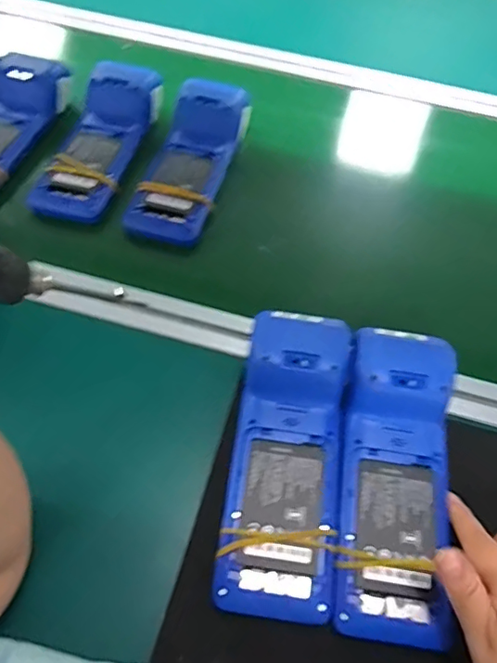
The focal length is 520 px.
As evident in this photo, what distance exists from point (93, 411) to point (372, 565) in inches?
10.01

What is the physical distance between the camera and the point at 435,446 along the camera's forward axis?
40.6cm

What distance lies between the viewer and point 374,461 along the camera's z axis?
396 millimetres

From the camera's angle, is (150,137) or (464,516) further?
(150,137)

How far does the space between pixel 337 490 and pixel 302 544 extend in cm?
4.8

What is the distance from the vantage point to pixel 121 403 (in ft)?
1.501

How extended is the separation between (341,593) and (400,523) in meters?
0.065

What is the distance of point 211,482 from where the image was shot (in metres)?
0.406

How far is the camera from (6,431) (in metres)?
0.426

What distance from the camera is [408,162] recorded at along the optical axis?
3.382 feet

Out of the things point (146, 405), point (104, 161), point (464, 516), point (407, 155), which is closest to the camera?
point (464, 516)

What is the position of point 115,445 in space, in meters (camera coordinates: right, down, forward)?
(-0.114, 0.098, 0.448)

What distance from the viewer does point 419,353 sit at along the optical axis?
0.412 meters

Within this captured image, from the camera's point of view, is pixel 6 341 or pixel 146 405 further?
pixel 146 405

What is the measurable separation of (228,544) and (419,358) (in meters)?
0.200

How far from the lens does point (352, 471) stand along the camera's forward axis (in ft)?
1.299

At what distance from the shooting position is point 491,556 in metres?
0.343

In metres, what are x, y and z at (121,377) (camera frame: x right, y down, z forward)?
(-0.111, 0.040, 0.458)

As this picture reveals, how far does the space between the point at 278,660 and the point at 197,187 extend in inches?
17.35

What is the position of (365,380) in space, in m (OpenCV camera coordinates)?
(0.091, 0.038, 0.404)

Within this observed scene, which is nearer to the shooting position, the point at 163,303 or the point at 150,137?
the point at 163,303

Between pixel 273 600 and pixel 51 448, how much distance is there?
0.708 feet

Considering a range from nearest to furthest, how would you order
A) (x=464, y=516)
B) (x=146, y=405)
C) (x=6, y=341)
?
1. (x=464, y=516)
2. (x=6, y=341)
3. (x=146, y=405)
